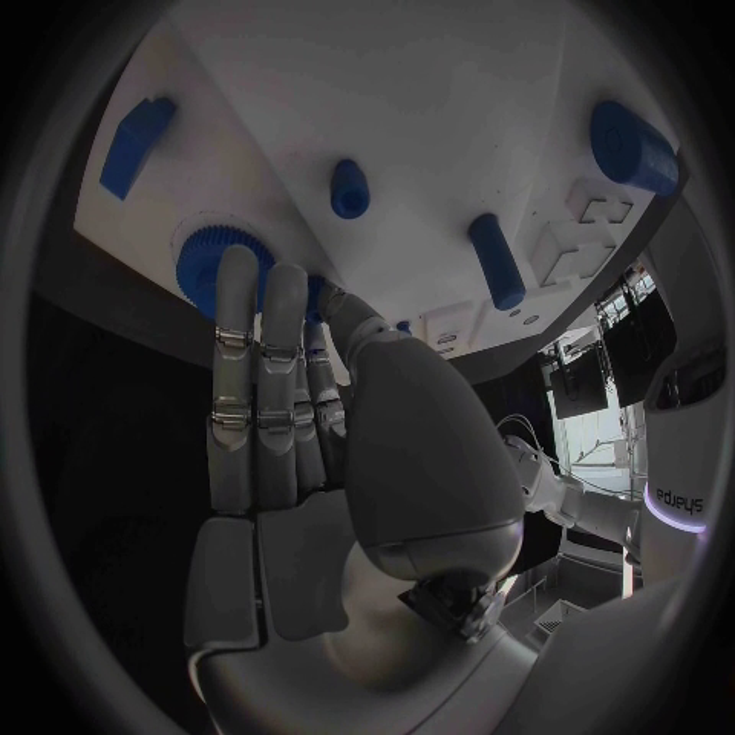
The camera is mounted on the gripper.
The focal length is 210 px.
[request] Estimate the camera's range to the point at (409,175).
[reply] 6.7 centimetres.
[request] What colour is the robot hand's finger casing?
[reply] The finger casing is grey.
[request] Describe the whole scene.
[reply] A grey robotic hand reaches toward a white surface fitted with several blue parts, including a toothed wheel and some pegs. The view is through a round fisheye lens with dark edges. Behind the hand on the right are a white robot body with a glowing strip and a bright area of the room.
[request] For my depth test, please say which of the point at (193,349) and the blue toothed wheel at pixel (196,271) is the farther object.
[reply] The point at (193,349).
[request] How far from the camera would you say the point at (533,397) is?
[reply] 117.6 centimetres.
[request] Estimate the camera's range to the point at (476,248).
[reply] 8.7 centimetres.
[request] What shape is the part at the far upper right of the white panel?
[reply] A thick, rounded cylinder
